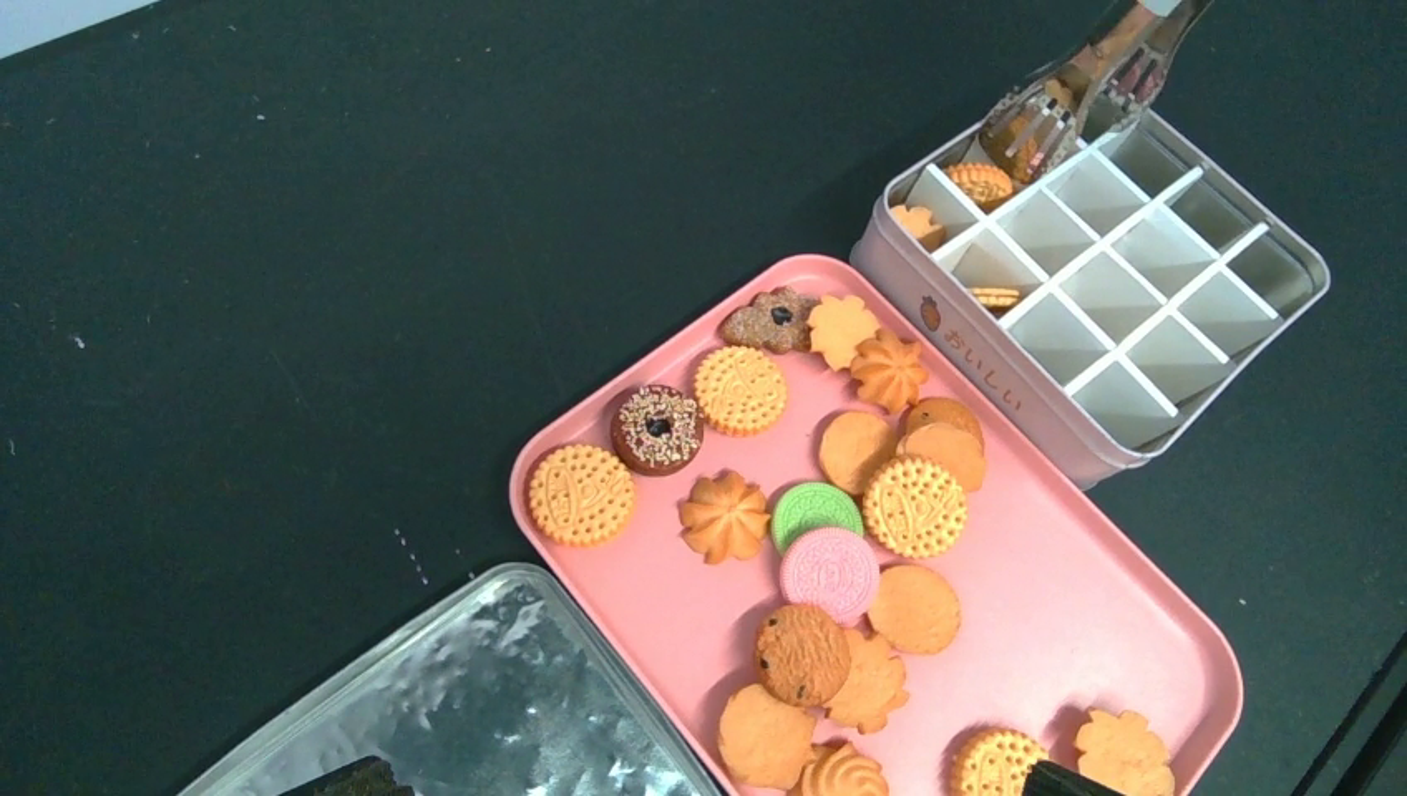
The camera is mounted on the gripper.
the round golden cookie at x=578, y=485 real width (inches) ... 1.9
the white gridded tin width (real) (inches) ... 7.3
the pink tray depth estimate (inches) ... 13.3
sensor-to-round golden cookie at x=578, y=485 distance (inches) ... 13.0
Distance (the round golden cookie at x=578, y=485, the white gridded tin at x=1165, y=277) (inches) ... 12.8
the white gridded tin distance from viewpoint (inches) ... 15.1
